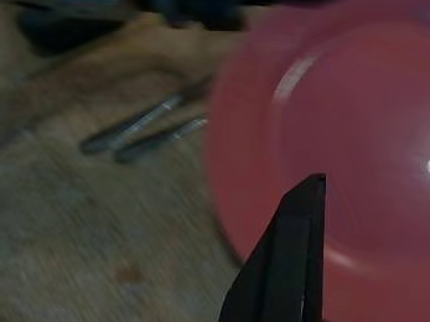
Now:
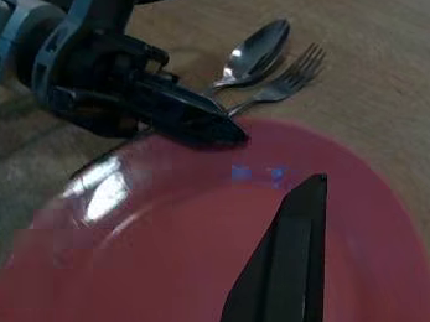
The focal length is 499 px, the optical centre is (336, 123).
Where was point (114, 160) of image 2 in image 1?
moved
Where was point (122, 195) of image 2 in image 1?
moved
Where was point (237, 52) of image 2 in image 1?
moved
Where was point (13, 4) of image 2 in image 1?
moved
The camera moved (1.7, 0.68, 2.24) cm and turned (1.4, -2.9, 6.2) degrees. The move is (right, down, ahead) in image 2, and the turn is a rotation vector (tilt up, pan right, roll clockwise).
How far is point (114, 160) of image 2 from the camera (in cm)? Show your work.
Same point in image 1: it moved, so can't triangulate
Depth ≈ 30.6 cm
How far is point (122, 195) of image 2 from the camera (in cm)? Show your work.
Same point in image 1: it moved, so can't triangulate
Depth ≈ 29.1 cm
